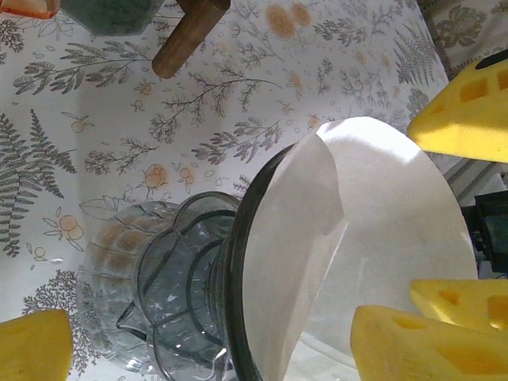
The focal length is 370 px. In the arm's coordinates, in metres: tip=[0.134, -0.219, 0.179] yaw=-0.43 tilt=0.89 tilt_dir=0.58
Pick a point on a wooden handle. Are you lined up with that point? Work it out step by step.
Wooden handle: at (190, 20)
Spot straight below the gripper: (212, 324)
Gap right in the image ≈ 0.047 m, ignoring height (the point only appears left of the landing spot because of the viewpoint)
Gap up in the image ≈ 0.173 m
Image right, in the arm's axes = (cos(yaw), sin(yaw)) = (cos(-0.43), sin(-0.43)) = (0.909, -0.417)
Image up, in the arm's axes = (-sin(yaw), cos(yaw)) = (0.417, 0.909)
Move = gap right * image right + gap up * image up = 0.047 * (0.909, -0.417) + 0.173 * (0.417, 0.909) = (0.115, 0.138) m
Target = tip + move = (0.134, -0.219) + (0.115, 0.138) = (0.249, -0.081) m
Length of the move = sqrt(0.115^2 + 0.138^2) = 0.180 m
Lined up (within 0.02 m)? 0.180 >= 0.02, so no
